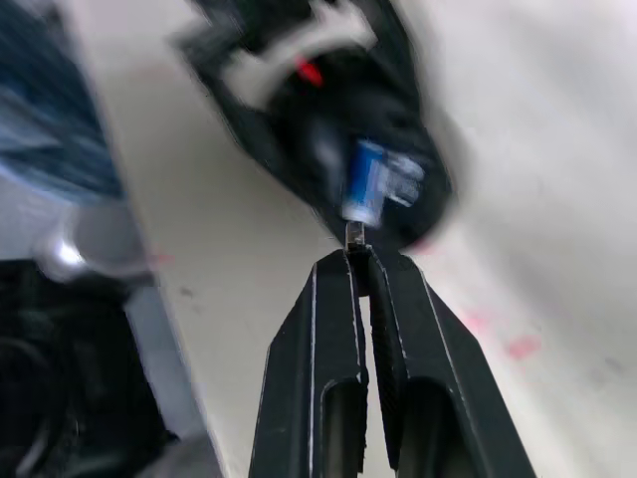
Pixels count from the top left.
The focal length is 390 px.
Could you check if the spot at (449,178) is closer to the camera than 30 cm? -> yes
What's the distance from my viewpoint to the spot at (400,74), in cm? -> 17.1 cm
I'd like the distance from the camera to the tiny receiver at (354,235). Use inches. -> 3.9 in
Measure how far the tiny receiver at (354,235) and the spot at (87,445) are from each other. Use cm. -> 29.4 cm
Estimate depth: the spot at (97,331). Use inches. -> 12.8 in
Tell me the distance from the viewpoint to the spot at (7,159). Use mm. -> 786 mm
